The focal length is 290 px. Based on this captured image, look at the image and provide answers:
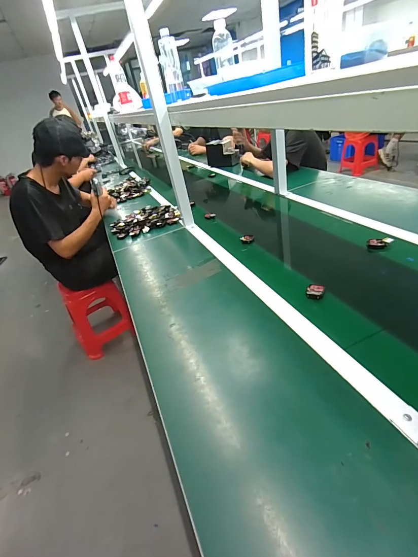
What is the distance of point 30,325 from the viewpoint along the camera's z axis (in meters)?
1.991

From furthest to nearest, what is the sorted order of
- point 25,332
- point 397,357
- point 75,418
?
point 25,332
point 75,418
point 397,357

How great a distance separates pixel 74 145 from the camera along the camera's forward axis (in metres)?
1.197

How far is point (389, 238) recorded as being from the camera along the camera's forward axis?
765 mm

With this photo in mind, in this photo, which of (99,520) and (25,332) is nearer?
(99,520)

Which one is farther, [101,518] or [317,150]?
[317,150]

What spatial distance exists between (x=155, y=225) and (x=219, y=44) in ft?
2.254

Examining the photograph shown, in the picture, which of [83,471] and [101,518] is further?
[83,471]

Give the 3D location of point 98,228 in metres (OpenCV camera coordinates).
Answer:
(-0.531, -0.243, 1.375)

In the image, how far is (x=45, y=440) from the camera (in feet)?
4.136

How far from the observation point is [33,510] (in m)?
1.058

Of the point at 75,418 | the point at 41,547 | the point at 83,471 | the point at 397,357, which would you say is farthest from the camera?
the point at 75,418

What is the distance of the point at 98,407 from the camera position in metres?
1.335

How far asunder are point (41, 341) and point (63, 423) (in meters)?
0.786

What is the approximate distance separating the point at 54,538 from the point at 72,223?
1.270 metres

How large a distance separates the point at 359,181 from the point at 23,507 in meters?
1.821

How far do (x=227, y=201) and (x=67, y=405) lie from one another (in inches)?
78.37

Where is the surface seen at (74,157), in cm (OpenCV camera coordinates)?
(-58.4, -52.7, 124.4)

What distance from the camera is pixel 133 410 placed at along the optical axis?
1286 mm

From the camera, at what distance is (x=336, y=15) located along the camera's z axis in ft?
1.590

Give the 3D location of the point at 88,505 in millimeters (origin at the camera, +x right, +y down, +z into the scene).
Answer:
(-447, 841, 1062)

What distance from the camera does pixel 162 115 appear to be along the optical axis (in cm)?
92.4

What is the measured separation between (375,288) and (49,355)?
1.803 metres
